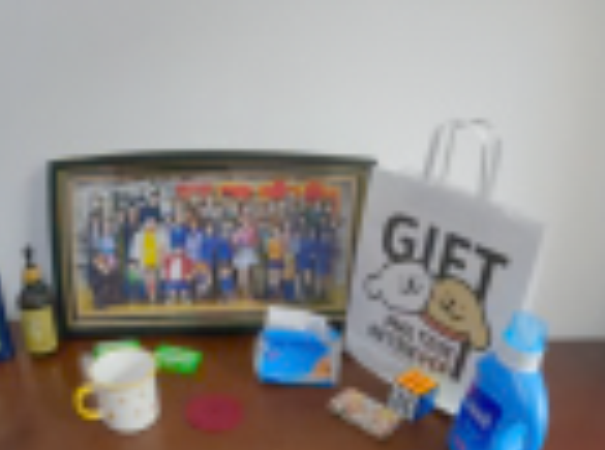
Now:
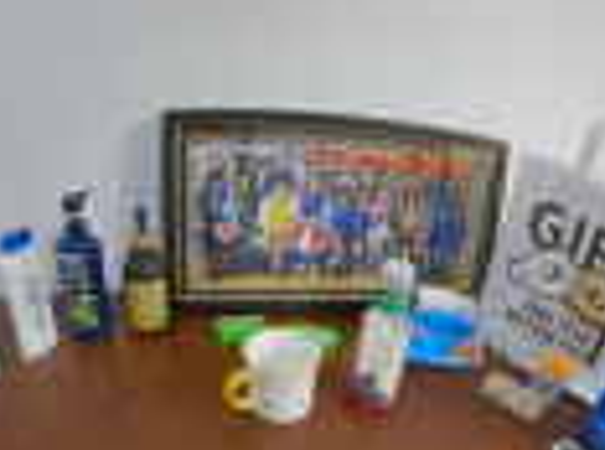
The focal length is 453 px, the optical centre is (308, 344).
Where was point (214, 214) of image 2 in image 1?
[95, 249]
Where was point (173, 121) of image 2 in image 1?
[57, 169]
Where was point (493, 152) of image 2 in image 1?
[359, 171]
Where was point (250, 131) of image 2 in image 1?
[123, 173]
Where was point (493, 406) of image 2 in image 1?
[342, 421]
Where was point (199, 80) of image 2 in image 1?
[82, 129]
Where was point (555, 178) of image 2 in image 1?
[404, 188]
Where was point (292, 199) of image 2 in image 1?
[161, 231]
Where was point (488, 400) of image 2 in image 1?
[337, 416]
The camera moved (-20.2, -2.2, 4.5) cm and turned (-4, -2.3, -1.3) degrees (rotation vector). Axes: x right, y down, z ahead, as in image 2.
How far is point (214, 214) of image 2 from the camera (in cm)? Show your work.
Same point in image 1: (95, 249)
Lens distortion: too large to triangulate
Depth ≈ 70.4 cm
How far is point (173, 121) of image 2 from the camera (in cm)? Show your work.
Same point in image 1: (57, 169)
Lens distortion: too large to triangulate
Depth ≈ 60.7 cm
